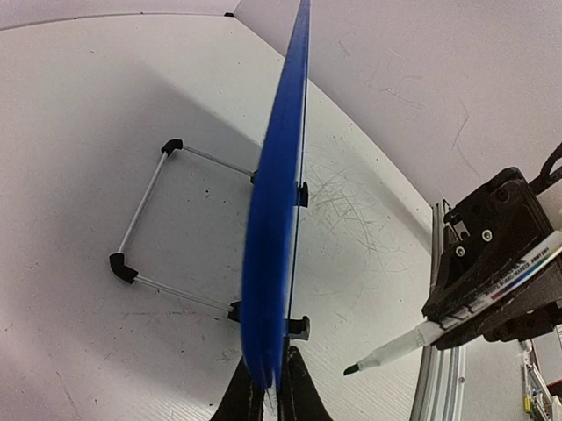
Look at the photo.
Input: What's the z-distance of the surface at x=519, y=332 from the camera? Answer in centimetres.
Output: That's 13.0 centimetres.
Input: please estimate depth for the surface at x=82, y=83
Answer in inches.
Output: Roughly 10.8 inches.
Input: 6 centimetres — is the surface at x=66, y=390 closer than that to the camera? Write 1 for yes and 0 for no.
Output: 0
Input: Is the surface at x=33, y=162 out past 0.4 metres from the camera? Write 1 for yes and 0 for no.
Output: 0
